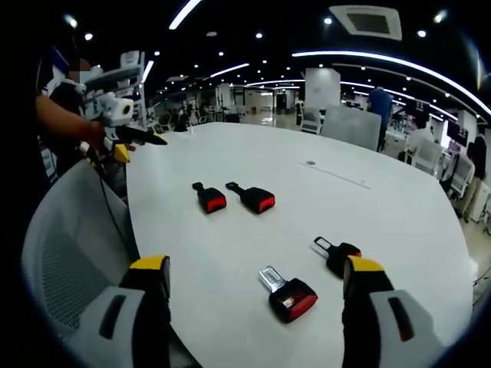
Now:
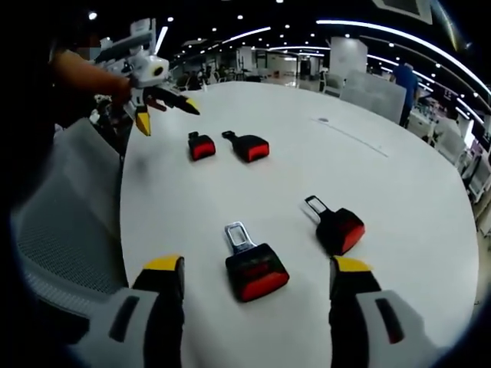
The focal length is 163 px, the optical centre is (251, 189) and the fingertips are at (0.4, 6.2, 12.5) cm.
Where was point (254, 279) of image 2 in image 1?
[293, 305]
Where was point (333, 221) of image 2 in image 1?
[338, 253]
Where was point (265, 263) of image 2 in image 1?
[299, 291]
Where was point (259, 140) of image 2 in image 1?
[265, 193]
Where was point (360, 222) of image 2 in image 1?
[358, 250]
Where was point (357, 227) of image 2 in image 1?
[357, 254]
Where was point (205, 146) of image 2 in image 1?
[217, 200]
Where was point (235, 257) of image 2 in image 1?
[275, 292]
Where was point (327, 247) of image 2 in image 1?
[337, 273]
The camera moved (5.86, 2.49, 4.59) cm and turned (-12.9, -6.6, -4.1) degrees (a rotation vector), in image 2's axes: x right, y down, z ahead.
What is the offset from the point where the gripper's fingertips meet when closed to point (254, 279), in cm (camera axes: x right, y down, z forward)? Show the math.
In image 1: (293, 305)
Lens distortion: too large to triangulate
Depth ≈ 12.1 cm
Right of the camera ≈ 0.3 cm
Down from the camera ≈ 7.5 cm
Offset = (right, down, depth) - fingertips = (0.3, 7.5, 12.1) - (0.4, 6.2, 12.5) = (-0.1, 1.3, -0.4) cm
Would closing now pinch that exact spot? maybe
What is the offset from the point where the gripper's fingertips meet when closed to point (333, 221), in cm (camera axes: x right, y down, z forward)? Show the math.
In image 1: (338, 253)
Lens distortion: too large to triangulate
Depth ≈ 16.0 cm
Right of the camera ≈ 8.9 cm
Down from the camera ≈ 3.5 cm
Offset = (right, down, depth) - fingertips = (8.9, 3.5, 16.0) - (0.4, 6.2, 12.5) = (8.5, -2.7, 3.5) cm
Would closing now pinch that exact spot? no
